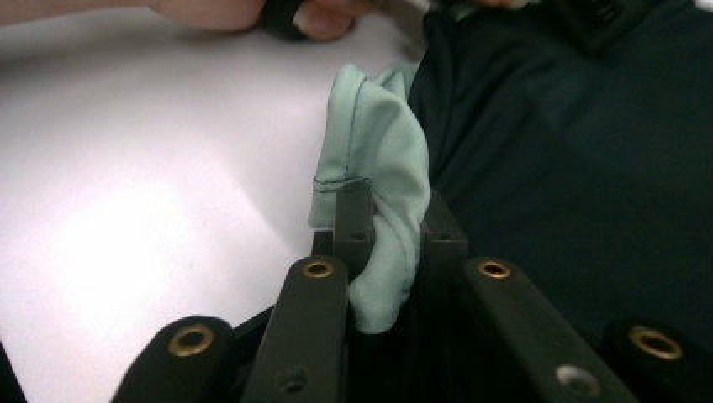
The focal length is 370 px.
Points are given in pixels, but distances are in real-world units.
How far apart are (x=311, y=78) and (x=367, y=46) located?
1.42 inches

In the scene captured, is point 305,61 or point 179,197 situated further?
point 305,61

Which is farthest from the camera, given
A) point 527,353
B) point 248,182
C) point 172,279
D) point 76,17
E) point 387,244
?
point 76,17

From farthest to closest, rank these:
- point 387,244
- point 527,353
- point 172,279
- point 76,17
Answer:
point 76,17, point 172,279, point 387,244, point 527,353

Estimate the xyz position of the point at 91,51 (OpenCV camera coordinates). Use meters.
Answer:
(-0.107, -0.061, 0.146)

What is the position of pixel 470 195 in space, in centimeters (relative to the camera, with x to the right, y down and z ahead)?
(3.8, -0.2, 12.2)

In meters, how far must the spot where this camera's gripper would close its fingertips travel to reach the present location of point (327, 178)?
0.023

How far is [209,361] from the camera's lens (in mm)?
53

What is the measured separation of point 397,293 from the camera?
7.9 cm

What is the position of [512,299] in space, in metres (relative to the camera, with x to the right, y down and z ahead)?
(0.027, 0.017, 0.063)

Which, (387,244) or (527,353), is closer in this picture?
(527,353)

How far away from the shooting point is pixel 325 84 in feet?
0.510

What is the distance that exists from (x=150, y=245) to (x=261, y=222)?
33 mm

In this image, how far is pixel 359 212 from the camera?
0.291ft

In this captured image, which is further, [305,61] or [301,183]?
[305,61]

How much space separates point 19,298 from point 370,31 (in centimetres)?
16.8

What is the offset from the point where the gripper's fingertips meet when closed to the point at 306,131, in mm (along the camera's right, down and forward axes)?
(-28, -33, 28)

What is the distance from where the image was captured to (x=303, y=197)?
0.116 meters

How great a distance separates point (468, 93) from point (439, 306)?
4.08 inches

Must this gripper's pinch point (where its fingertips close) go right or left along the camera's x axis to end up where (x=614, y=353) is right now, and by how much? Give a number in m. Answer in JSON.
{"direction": "right", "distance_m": 0.031}

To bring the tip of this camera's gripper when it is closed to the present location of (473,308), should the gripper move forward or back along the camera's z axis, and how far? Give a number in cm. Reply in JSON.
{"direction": "back", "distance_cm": 4.8}

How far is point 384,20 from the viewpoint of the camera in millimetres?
186

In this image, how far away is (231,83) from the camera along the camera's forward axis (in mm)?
148

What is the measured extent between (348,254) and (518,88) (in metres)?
0.118

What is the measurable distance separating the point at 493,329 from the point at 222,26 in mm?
148

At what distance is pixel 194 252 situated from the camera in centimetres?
10.9

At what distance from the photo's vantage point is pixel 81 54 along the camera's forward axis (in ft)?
0.474
